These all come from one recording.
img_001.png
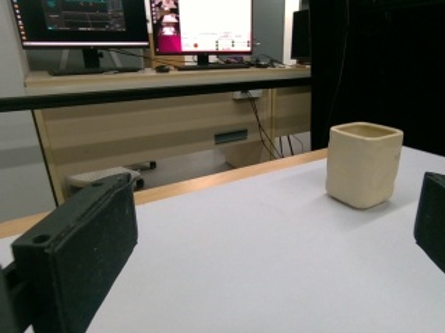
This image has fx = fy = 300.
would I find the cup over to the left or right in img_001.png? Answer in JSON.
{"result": "right"}
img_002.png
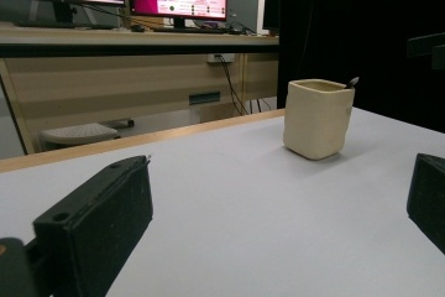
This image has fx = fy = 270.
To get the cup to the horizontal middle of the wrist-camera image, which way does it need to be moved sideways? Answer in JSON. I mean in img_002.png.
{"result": "left"}
